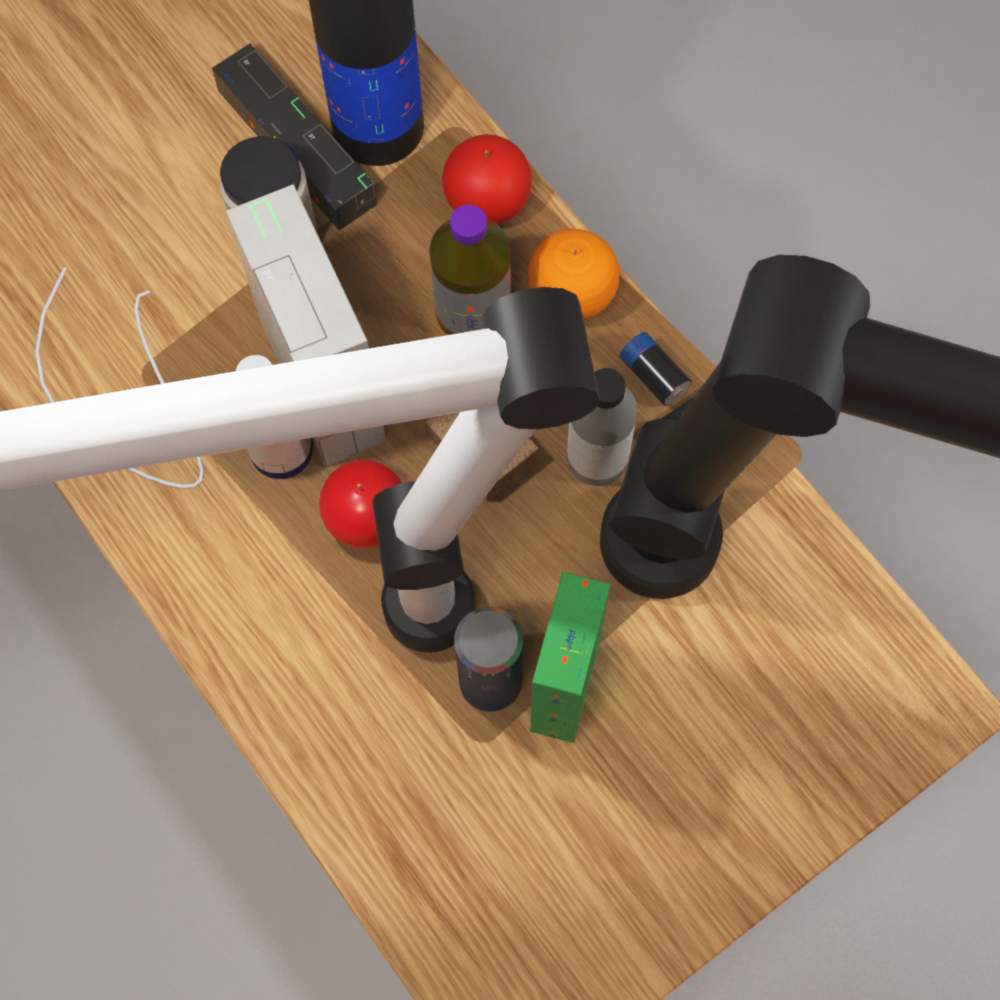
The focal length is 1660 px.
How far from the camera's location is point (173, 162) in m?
1.581

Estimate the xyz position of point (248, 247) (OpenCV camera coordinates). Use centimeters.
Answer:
(-19.9, -20.0, 131.5)

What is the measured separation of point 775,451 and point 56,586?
45.34 inches

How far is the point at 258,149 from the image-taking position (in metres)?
1.438

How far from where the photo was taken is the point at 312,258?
4.300 ft

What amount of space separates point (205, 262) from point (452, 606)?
41.9 cm

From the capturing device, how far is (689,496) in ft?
4.072

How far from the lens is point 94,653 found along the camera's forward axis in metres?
2.208

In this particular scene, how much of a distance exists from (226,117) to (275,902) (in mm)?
1005

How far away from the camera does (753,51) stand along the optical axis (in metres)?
2.531

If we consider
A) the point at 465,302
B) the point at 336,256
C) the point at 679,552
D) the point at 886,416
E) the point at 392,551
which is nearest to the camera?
the point at 886,416

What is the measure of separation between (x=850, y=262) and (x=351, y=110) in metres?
1.111

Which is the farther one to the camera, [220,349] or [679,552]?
[220,349]

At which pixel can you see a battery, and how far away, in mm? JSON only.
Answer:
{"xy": [655, 368], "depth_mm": 1466}

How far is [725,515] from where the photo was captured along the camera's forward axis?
1.452 m

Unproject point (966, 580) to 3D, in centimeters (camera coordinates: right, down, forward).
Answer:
(62.7, 10.8, 223.5)

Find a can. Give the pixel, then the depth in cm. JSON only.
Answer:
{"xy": [489, 658], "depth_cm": 127.0}

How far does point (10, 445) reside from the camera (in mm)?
972
